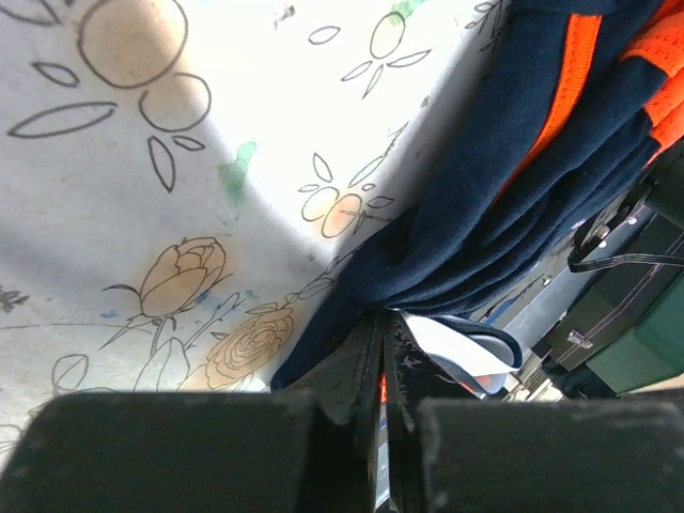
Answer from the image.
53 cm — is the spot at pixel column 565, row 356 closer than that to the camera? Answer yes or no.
No
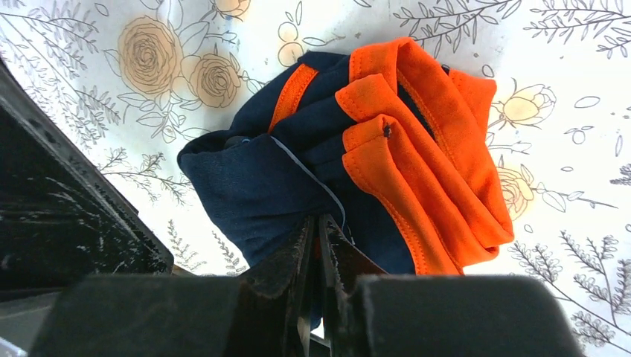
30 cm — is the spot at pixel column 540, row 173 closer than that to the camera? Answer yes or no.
Yes
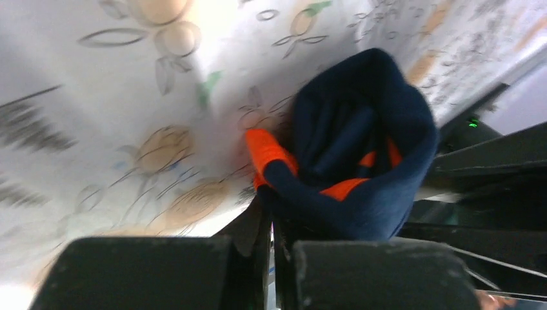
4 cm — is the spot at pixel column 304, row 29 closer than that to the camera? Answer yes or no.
No
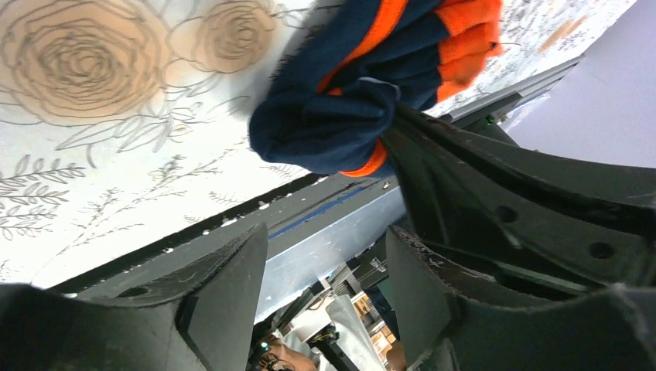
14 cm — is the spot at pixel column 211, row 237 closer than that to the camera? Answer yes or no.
No
